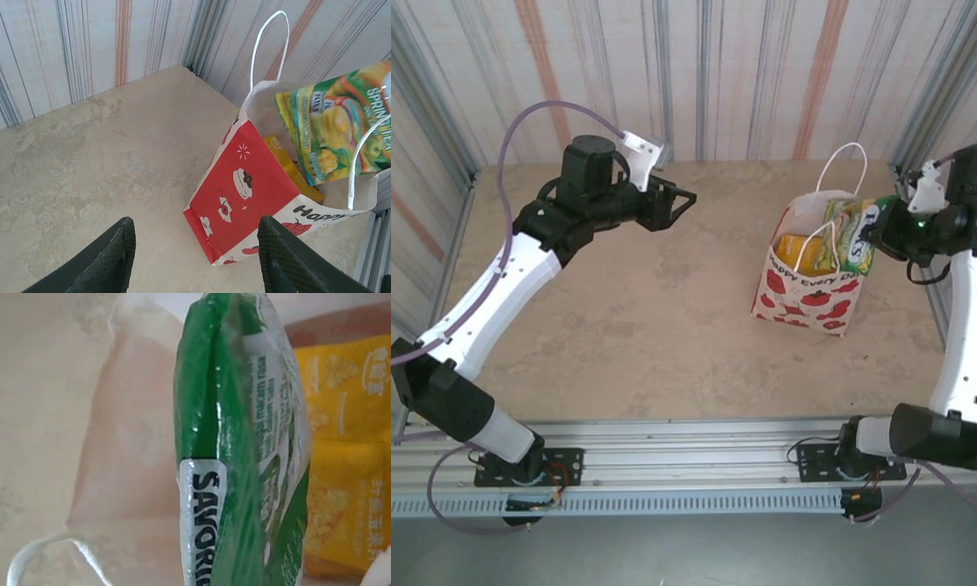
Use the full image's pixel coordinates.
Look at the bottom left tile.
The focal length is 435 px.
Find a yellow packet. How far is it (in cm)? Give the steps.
Pixel: (353, 456)
Endpoints: (350, 342), (360, 576)
Span in the image = √((360 − 350)² + (576 − 342)²) = 234 px
Real span ≈ 14.0 cm
Distance from the camera = focal length × real span / span in the image = 435 × 14.0 / 234 = 26.0 cm
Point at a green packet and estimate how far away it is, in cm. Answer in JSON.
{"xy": [237, 456], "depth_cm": 7.3}
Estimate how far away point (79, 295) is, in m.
0.624
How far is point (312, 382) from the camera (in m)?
0.271
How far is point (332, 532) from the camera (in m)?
0.266
